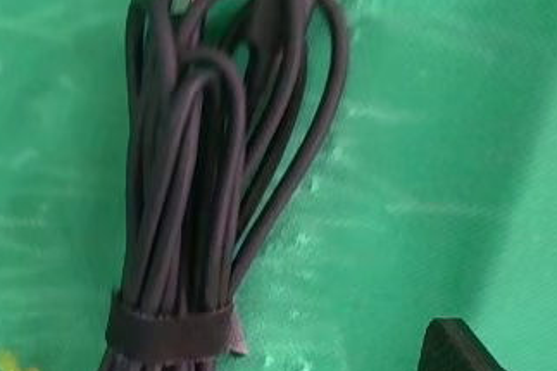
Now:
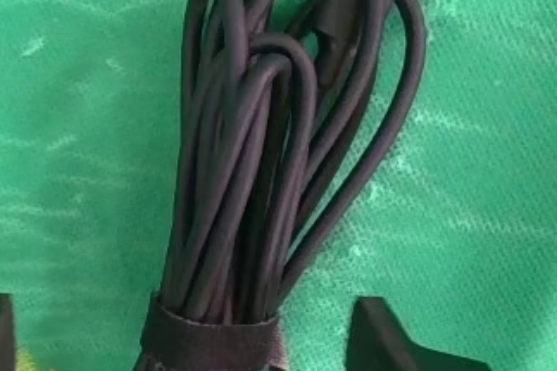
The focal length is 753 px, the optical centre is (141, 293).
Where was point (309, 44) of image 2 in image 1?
[240, 53]
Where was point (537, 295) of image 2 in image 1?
[474, 269]
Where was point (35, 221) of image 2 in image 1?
[5, 231]
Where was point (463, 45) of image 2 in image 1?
[387, 41]
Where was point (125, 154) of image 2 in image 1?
[82, 164]
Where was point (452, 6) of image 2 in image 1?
[374, 5]
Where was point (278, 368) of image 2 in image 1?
[238, 352]
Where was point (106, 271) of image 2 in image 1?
[74, 273]
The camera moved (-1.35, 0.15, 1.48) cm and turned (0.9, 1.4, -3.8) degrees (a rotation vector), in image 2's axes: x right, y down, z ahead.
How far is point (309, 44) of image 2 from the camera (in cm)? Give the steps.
Match in image 1: (240, 53)
Lens distortion: small
With the camera's turn undone = (240, 53) rotated by (-0.9, -1.4, 3.8) degrees = (236, 73)
Disparity in x = 236 - 309 = -73 px
Pixels from centre = 236 - 141 = 95 px
Depth = (focal length * move right - pixels from centre * move ahead) / disparity = (753 * (-1.35) - 95 * 1.48) / (-73) = (-1016.55 - 140.6) / (-73) = -1157.15 / (-73) = 15.9 cm
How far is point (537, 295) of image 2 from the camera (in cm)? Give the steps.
Match in image 1: (474, 269)
Lens distortion: small
With the camera's turn undone = (474, 269) rotated by (-0.9, -1.4, 3.8) degrees = (453, 302)
Disparity in x = 453 - 537 = -84 px
Pixels from centre = 453 - 141 = 312 px
Depth = (focal length * move right - pixels from centre * move ahead) / disparity = (753 * (-1.35) - 312 * 1.48) / (-84) = (-1016.55 - 461.76) / (-84) = -1478.31 / (-84) = 17.6 cm
